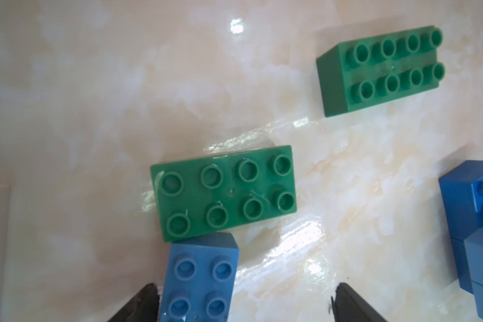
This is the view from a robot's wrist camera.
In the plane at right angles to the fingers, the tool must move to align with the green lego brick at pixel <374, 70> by 65 mm to the right and 85 mm up.
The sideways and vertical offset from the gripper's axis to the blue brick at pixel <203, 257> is 18 mm to the left and 22 mm up.
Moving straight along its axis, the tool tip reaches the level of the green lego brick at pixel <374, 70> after 56 mm.
